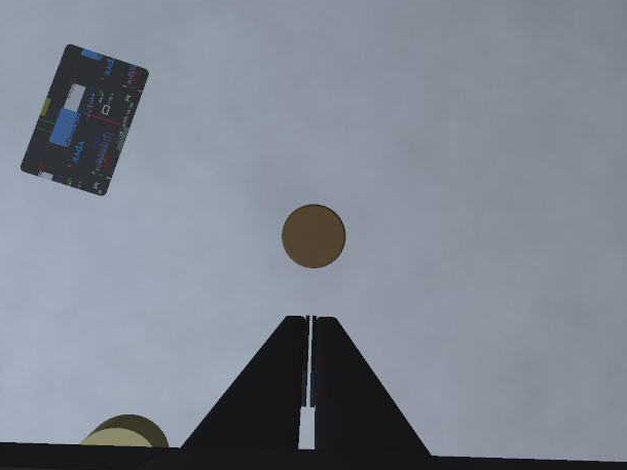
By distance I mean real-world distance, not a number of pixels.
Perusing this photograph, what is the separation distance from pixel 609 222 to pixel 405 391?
0.180 meters

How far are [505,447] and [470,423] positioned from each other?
0.092 feet

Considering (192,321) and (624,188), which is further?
(624,188)

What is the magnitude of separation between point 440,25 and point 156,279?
9.91 inches

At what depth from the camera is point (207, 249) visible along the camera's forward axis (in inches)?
10.24

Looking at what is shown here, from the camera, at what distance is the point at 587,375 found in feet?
0.896

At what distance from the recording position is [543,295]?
0.895 ft

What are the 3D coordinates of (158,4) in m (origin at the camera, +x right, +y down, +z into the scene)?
(-0.101, -0.150, 0.262)

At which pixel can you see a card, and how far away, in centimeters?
(84, 120), 25.7 centimeters

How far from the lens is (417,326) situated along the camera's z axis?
267 millimetres

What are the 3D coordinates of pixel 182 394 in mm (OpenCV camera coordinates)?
(-81, 98, 257)

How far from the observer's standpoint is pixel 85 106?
25.7 cm

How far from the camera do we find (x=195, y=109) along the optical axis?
26.2 centimetres

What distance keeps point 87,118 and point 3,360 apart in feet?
0.509

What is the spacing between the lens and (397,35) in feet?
0.891

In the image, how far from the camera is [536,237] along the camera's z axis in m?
0.274

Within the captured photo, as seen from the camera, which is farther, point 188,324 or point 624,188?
point 624,188

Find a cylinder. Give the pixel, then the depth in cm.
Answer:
[314, 236], 23.3 cm
